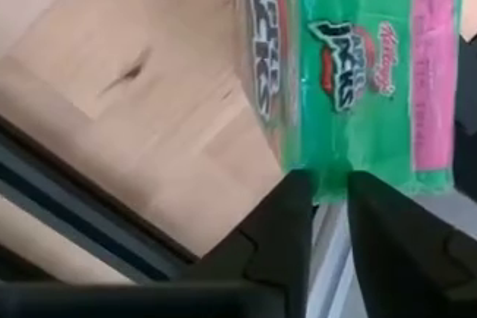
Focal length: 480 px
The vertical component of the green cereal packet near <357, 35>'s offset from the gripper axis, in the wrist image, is 36mm up.
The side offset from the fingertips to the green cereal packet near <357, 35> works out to 5mm right.
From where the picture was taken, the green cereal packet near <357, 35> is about 100mm away.
